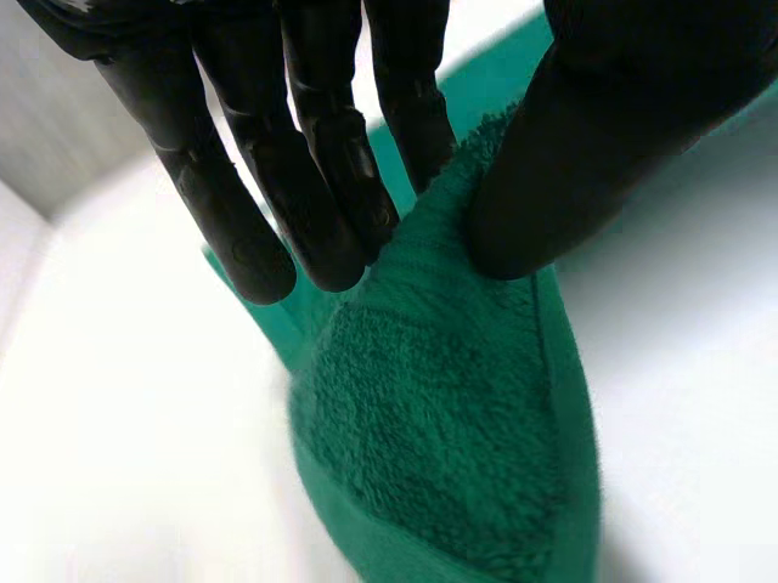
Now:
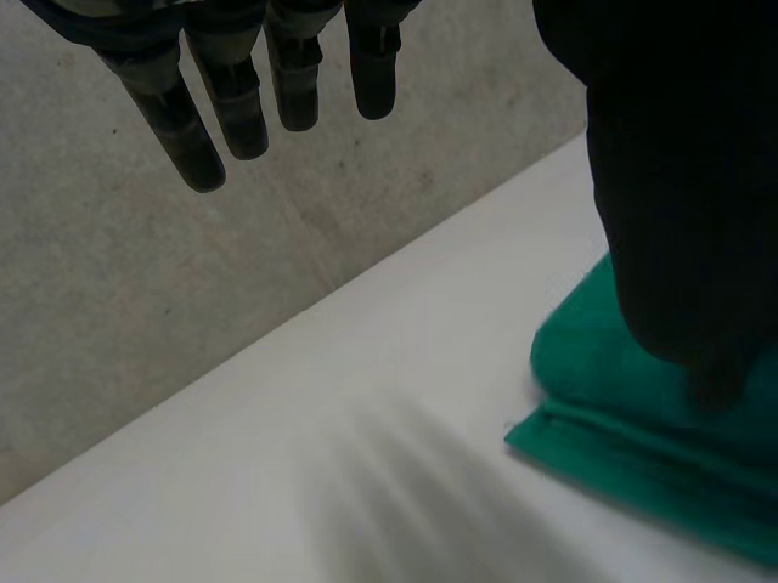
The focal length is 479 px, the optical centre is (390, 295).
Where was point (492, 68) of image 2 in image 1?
out of view
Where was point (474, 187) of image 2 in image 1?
out of view
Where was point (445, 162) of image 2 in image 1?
out of view
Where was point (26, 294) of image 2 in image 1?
out of view
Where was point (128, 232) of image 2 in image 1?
out of view
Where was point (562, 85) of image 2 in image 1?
out of view
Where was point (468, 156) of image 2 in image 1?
out of view
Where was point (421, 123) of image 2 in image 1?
out of view
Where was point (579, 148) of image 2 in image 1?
out of view
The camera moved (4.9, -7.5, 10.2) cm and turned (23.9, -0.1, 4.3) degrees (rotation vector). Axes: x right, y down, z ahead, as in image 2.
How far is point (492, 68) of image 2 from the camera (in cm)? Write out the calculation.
Same point in image 1: out of view, so can't triangulate
Depth ≈ 76.2 cm
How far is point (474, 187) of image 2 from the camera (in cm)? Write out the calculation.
Same point in image 1: out of view, so can't triangulate
Depth ≈ 78.1 cm
